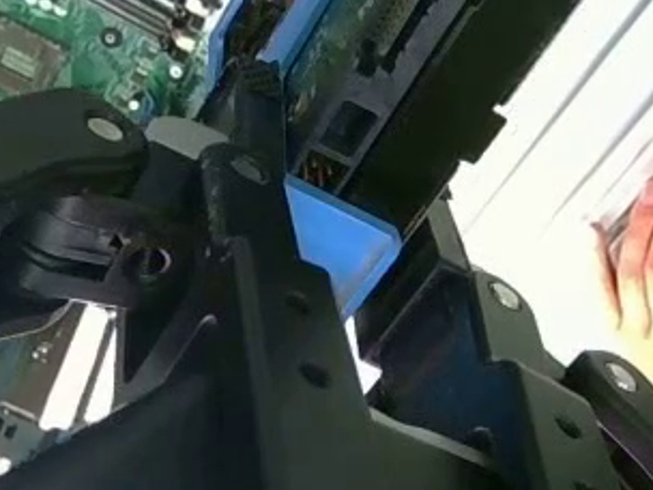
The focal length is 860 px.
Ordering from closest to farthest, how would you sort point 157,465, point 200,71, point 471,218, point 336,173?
point 157,465 < point 336,173 < point 200,71 < point 471,218

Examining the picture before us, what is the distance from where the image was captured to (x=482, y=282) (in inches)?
4.99

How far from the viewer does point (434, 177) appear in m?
0.126

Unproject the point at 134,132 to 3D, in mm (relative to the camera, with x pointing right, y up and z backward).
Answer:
(-26, 15, -112)

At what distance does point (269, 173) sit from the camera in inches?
4.53

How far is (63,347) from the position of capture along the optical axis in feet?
1.611

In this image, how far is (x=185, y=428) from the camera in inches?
3.07

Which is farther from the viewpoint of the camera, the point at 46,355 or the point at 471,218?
the point at 471,218

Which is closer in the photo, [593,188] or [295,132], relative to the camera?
[295,132]

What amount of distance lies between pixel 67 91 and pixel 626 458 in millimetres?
86

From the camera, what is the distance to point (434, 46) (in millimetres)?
115

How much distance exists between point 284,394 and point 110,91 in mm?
409

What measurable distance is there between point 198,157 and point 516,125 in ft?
1.302

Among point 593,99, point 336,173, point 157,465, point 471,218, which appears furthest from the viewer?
point 471,218

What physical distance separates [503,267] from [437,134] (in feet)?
1.411

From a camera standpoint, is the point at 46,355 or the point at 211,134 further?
the point at 46,355

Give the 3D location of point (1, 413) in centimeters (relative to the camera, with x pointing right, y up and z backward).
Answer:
(-16.7, -8.6, -43.1)

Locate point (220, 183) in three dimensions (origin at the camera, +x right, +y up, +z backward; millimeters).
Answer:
(-14, 8, -108)

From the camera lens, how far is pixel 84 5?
1.416ft

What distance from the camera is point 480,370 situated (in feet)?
0.360

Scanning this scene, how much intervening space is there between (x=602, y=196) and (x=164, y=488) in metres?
0.480

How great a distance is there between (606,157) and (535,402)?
43.5cm

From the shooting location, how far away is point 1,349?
0.464m
